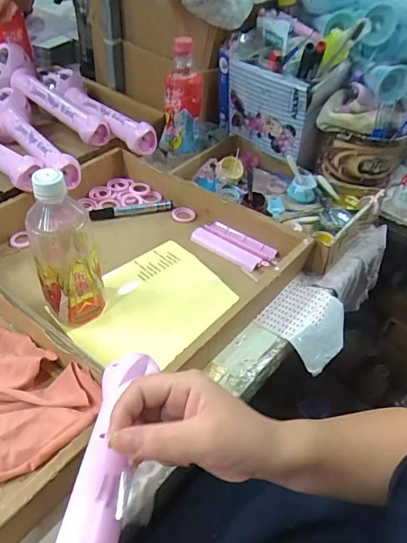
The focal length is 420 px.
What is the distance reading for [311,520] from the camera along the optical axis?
1.220 feet

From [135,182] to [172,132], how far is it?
4.04 inches

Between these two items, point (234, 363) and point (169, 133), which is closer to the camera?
point (234, 363)

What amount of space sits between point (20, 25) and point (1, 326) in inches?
26.17

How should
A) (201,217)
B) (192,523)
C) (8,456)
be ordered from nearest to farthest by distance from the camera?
(8,456) → (192,523) → (201,217)

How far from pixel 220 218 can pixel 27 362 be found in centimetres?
36.9

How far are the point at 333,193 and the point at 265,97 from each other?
0.635 ft

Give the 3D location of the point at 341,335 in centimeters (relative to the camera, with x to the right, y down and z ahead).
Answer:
(18.0, 8.7, 55.9)

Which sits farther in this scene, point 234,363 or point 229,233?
point 229,233

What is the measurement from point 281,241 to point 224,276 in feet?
0.344

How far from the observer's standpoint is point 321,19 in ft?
2.622

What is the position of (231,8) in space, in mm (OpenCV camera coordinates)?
(38, -391, 688)

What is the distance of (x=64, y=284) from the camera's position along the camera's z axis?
1.468ft

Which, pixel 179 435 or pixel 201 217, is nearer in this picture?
pixel 179 435

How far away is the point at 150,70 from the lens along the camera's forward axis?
31.80 inches

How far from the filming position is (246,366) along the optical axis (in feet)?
1.584

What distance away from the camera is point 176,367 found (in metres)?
0.413

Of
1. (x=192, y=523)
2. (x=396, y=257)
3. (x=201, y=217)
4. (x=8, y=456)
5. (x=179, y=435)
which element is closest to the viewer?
(x=179, y=435)

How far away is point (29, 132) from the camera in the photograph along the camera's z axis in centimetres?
67.7

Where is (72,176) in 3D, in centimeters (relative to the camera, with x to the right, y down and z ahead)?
(-19.3, -13.6, 61.5)

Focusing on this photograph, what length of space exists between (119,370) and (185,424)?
0.099 m

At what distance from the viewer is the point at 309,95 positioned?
0.675 m

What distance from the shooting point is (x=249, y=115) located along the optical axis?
2.514 ft
